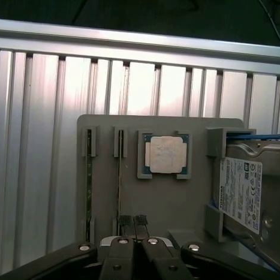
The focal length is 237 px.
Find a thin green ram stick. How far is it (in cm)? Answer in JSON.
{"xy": [119, 180], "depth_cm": 28.1}
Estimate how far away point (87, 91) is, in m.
0.29
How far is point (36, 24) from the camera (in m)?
0.29
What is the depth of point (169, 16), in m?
1.11
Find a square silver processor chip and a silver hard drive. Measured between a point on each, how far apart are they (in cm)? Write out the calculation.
Square silver processor chip: pixel (165, 154), depth ≈ 27.7 cm
Silver hard drive: pixel (260, 198), depth ≈ 19.8 cm
Gap in the image plane ≈ 7.3 cm
Depth gap = 27.7 − 19.8 = 7.9 cm
Total distance = √(gap in the image plane² + depth gap²) = √(7.3² + 7.9²) = 10.8 cm
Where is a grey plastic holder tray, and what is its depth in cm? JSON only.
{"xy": [166, 201], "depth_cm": 29.1}
